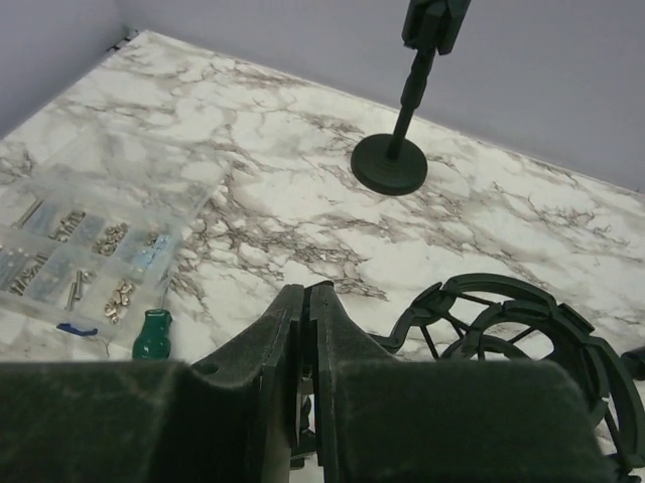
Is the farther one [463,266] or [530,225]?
[530,225]

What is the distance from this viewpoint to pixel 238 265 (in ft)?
1.502

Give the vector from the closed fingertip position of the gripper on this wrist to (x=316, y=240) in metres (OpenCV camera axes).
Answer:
(-0.004, -0.023, 0.339)

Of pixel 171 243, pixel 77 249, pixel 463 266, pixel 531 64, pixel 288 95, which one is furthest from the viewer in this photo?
pixel 288 95

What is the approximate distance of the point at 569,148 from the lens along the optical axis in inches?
23.28

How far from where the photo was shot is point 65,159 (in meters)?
0.513

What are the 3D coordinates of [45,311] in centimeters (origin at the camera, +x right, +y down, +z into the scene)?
(-26.7, 6.5, 37.4)

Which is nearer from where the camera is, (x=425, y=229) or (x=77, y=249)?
(x=77, y=249)

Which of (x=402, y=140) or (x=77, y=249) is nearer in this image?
(x=77, y=249)

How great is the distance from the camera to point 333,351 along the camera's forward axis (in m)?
0.084

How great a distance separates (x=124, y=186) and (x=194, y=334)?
0.225 metres

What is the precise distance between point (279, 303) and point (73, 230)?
431 millimetres

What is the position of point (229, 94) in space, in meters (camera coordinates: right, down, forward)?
(-0.152, -0.237, 0.622)

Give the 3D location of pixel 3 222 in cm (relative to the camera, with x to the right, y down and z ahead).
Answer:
(-37.0, -2.4, 45.0)

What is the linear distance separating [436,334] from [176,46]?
0.629 m

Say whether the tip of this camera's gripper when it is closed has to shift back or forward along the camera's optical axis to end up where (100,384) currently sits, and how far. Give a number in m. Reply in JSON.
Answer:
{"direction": "back", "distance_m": 0.116}

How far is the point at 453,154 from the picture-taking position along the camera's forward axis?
601mm

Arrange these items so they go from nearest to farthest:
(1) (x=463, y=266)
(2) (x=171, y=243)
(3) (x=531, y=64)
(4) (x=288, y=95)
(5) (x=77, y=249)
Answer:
(5) (x=77, y=249), (2) (x=171, y=243), (1) (x=463, y=266), (3) (x=531, y=64), (4) (x=288, y=95)

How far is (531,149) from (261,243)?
0.449 meters

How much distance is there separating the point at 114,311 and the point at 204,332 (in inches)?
3.73

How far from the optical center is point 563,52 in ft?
1.636

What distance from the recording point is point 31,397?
3.2cm

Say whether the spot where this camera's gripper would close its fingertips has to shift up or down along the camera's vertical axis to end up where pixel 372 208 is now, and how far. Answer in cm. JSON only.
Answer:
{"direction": "up", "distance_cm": 6.6}

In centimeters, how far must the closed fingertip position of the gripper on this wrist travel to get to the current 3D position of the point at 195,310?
30.9

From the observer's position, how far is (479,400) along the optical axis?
31mm

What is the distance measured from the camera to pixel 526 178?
1.931 ft

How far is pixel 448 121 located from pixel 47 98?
63.4 cm
